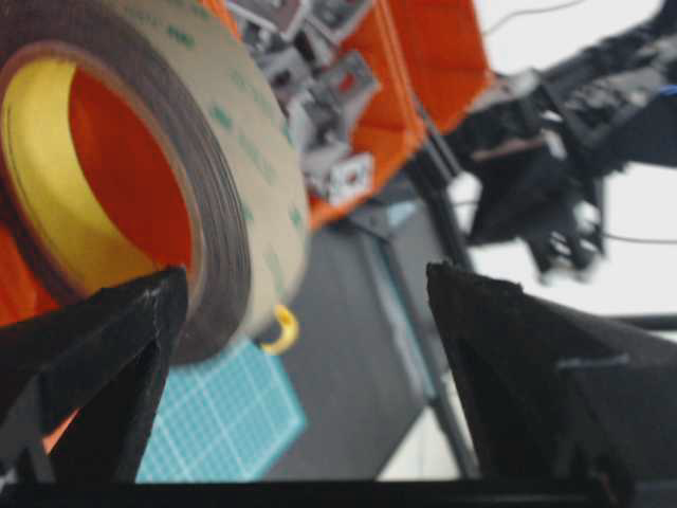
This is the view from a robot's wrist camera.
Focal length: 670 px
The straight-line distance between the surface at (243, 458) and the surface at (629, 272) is 54.9 cm.
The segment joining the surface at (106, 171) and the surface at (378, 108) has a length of 13.4 cm.
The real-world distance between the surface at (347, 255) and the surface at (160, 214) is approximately 51.7 cm.
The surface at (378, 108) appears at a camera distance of 31.7 cm.
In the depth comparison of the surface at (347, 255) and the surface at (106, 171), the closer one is the surface at (106, 171).
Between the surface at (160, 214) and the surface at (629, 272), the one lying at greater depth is the surface at (629, 272).
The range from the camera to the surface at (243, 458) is 60.0 cm.
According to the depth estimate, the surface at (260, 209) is 16.9 cm from the camera.
